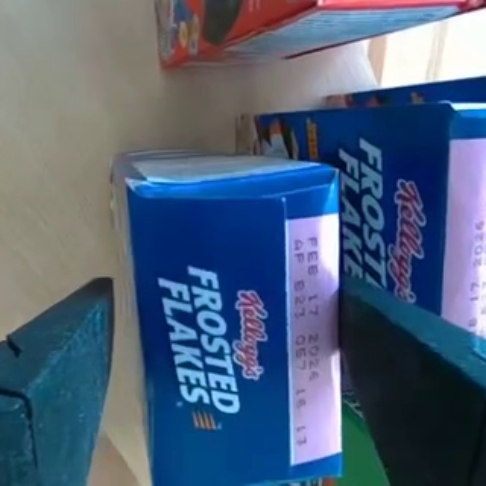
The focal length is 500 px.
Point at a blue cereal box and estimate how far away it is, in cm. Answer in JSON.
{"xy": [228, 225], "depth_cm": 9.0}
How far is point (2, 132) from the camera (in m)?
0.195
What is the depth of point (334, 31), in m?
0.132
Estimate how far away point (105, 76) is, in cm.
20.4
